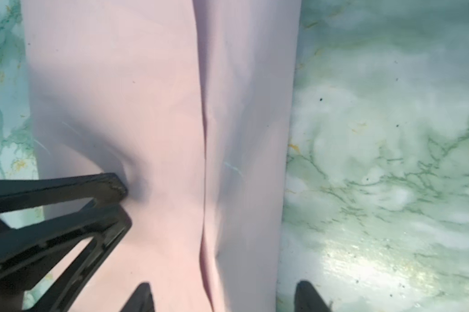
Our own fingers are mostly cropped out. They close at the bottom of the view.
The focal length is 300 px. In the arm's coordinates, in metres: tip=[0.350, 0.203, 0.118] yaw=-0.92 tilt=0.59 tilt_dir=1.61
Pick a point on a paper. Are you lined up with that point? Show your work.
Paper: at (160, 16)
Spot straight below the gripper: (303, 189)
Error right in the image ≈ -0.039 m
Error up in the image ≈ 0.086 m
Image right, in the arm's axes = (cos(yaw), sin(yaw)) = (cos(-0.92), sin(-0.92)) = (0.606, -0.796)
Image up, in the arm's axes = (-sin(yaw), cos(yaw)) = (0.796, 0.606)
Move = error right × image right + error up × image up = -0.039 × (0.606, -0.796) + 0.086 × (0.796, 0.606) = (0.045, 0.083) m
Target = tip + move = (0.350, 0.203) + (0.045, 0.083) = (0.395, 0.286) m
Distance to move = √(0.045² + 0.083²) = 0.094 m
Lined up (within 0.02 m)? 0.094 ≥ 0.02, so no
